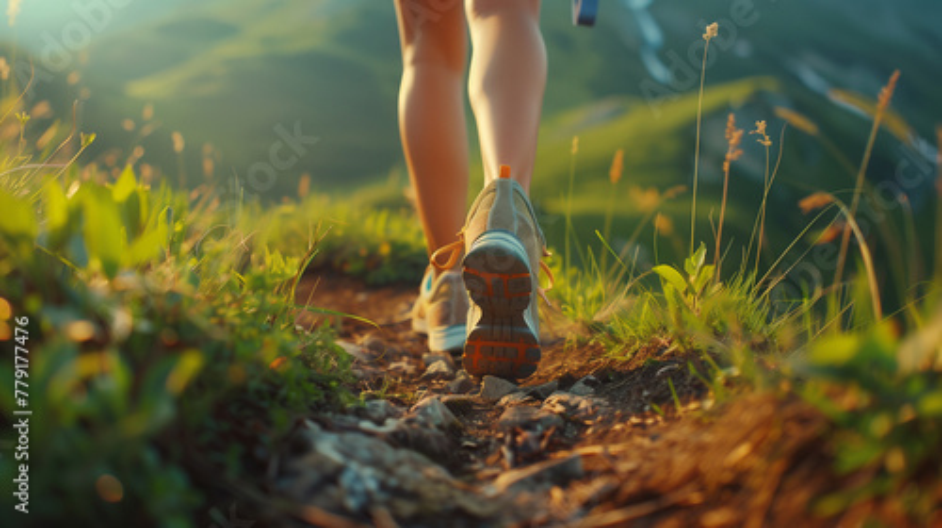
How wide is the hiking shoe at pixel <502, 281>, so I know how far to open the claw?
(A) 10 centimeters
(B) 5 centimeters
(A) 10 centimeters
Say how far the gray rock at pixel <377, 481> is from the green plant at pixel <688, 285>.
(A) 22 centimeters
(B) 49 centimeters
(B) 49 centimeters
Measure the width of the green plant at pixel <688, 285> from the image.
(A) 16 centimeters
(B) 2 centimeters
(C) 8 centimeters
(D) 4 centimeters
(C) 8 centimeters
